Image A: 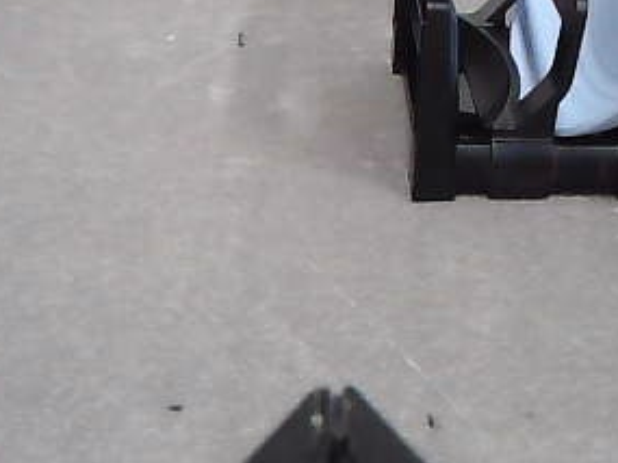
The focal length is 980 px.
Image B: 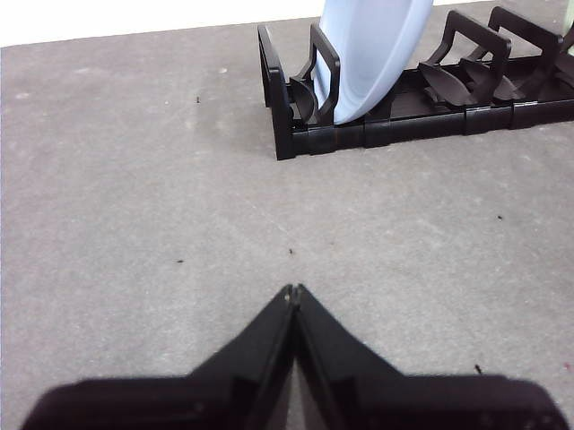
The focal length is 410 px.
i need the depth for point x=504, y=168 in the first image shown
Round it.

36 centimeters

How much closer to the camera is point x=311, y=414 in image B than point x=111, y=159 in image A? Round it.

30 centimeters

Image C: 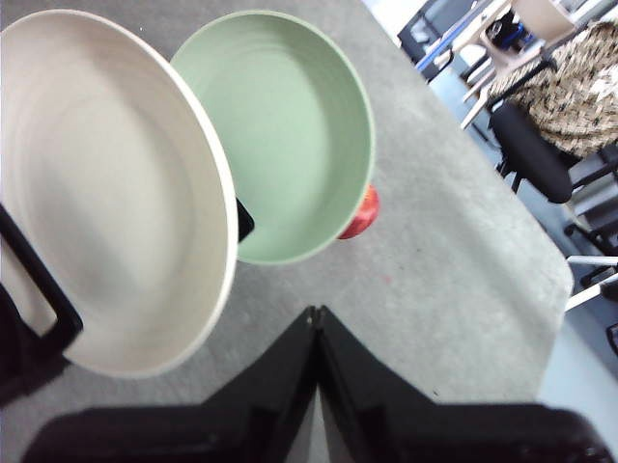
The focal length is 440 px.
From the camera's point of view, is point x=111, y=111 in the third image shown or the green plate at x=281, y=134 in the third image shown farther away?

the green plate at x=281, y=134 in the third image shown

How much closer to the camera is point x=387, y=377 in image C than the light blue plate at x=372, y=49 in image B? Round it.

27 centimeters

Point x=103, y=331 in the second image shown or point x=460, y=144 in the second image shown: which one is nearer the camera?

point x=103, y=331 in the second image shown

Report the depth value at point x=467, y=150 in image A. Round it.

36 centimeters

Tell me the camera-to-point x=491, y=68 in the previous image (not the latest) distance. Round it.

36 centimeters

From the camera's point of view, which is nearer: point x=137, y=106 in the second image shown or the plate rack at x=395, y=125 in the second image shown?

the plate rack at x=395, y=125 in the second image shown

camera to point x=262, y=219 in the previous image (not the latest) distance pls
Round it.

29 centimeters

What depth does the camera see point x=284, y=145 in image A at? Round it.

40 centimeters

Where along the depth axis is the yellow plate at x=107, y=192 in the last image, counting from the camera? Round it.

28 centimeters

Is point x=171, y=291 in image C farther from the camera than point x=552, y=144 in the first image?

no

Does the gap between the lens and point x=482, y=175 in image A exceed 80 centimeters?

no

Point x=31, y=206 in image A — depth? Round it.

36 centimeters

